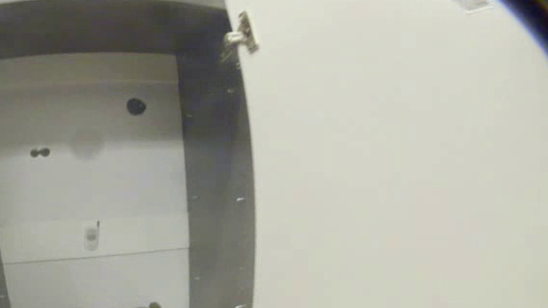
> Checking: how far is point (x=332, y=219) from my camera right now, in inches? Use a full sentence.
Seen from the camera, point (x=332, y=219) lies at a depth of 10.0 in.
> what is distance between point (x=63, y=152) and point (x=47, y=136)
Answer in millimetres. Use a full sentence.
Measured point to point, point (x=63, y=152) and point (x=47, y=136) are 44 mm apart.
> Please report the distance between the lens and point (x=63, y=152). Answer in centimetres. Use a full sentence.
Along the camera's viewing axis, point (x=63, y=152) is 45.8 cm out.
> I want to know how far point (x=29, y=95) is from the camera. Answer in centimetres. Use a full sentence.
From the viewpoint of this photo, point (x=29, y=95) is 43.9 cm away.
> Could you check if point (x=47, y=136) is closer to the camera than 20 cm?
Nope
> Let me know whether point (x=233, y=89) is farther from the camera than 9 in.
Yep
